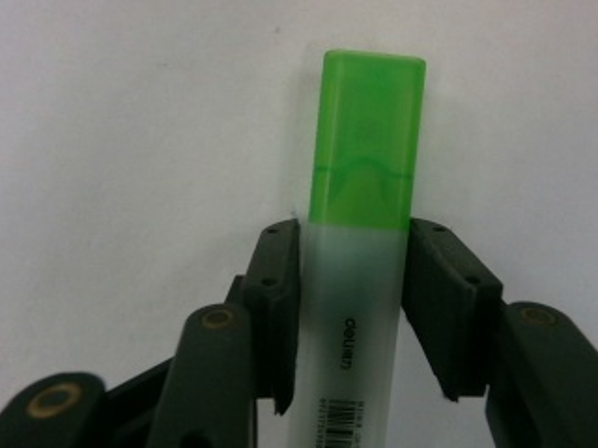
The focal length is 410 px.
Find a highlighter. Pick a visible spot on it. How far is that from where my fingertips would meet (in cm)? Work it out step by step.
Where the fingertips would meet: pixel (353, 251), depth ≈ 11.4 cm
Highlighter: pixel (359, 232), depth ≈ 8.3 cm
Ahead = object depth - fingertip depth = 8.3 - 11.4 = -3.1 cm
Right of the fingertips ≈ -0.1 cm
Down from the fingertips ≈ -0.6 cm
Straight-line distance = √(ahead² + right² + down²) = √((-3.1)² + (-0.1)² + (-0.6)²) = 3.2 cm
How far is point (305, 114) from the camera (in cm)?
10.8
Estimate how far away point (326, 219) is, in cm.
8.3
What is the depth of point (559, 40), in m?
0.106
